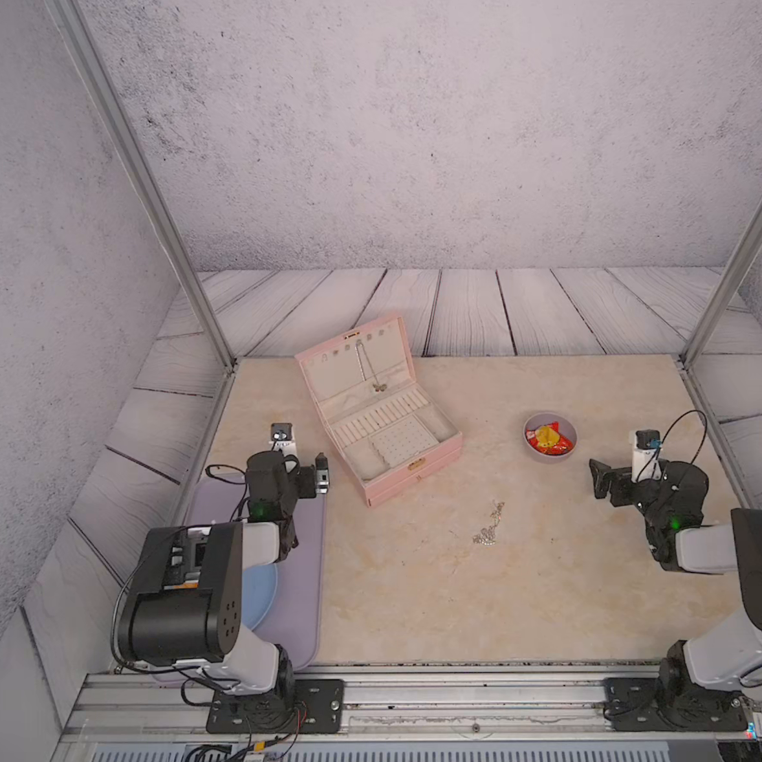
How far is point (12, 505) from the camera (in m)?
0.633
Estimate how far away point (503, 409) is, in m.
1.135
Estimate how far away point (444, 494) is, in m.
0.987
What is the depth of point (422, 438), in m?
0.991
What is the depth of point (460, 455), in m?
1.039
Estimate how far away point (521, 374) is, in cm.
121.0
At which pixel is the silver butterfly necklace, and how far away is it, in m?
(359, 345), 0.978 m
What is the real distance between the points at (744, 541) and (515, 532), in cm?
46.8
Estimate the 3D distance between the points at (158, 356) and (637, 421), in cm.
102.7
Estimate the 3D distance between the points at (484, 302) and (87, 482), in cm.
84.1
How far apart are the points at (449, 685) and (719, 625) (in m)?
0.414
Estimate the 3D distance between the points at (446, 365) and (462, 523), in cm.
43.1
